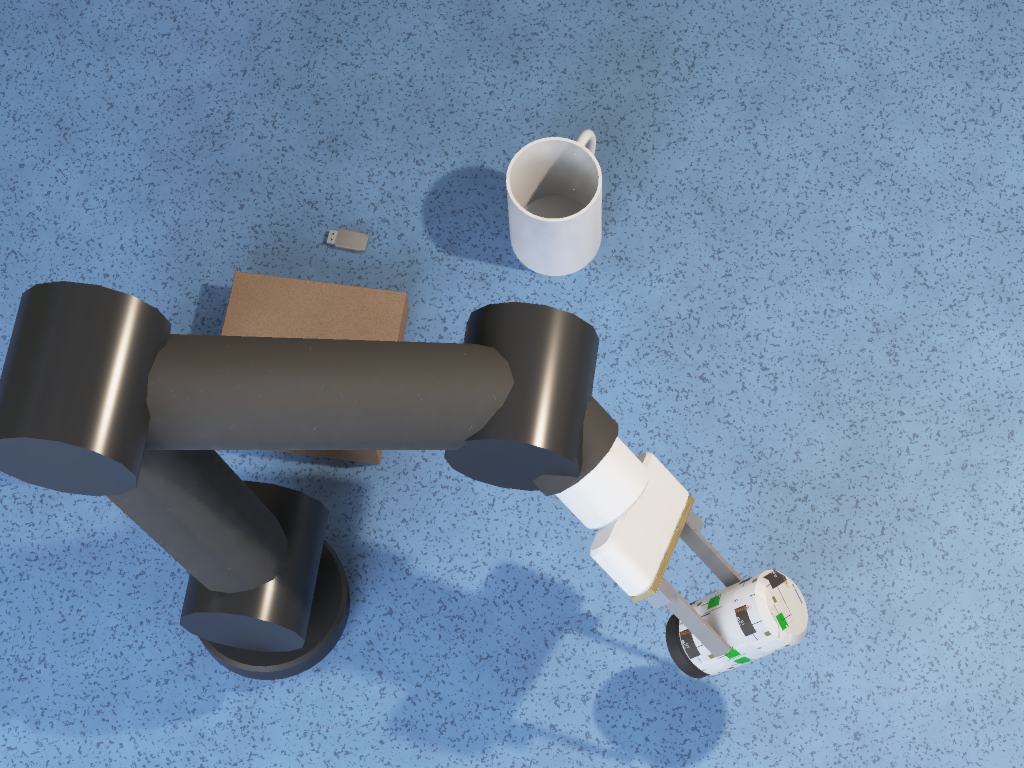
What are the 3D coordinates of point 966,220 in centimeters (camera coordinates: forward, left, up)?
(204.5, -43.7, 15.7)

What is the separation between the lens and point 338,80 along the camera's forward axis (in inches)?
83.86

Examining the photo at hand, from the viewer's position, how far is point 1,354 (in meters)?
2.024

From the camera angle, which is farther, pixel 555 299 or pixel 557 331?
pixel 555 299

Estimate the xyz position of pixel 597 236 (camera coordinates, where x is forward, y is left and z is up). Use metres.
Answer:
(2.016, -0.081, 0.140)

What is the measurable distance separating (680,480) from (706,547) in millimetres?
185

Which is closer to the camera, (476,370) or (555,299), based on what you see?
(476,370)

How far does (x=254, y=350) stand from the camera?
1.532 m

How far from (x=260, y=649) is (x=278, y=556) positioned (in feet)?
0.396

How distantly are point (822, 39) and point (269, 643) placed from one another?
830 mm

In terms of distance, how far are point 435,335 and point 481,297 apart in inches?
2.30

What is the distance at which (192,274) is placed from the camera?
205.0 centimetres

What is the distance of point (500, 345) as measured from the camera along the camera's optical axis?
1655 mm

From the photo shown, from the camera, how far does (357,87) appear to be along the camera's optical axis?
2.126 metres

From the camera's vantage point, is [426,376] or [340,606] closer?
[426,376]

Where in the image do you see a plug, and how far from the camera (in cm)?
(348,240), 205.0 cm

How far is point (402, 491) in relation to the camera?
1.955 metres

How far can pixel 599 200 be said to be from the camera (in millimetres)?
1958

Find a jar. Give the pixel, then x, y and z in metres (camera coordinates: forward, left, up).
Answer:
(743, 623), at (1.724, -0.188, -0.194)
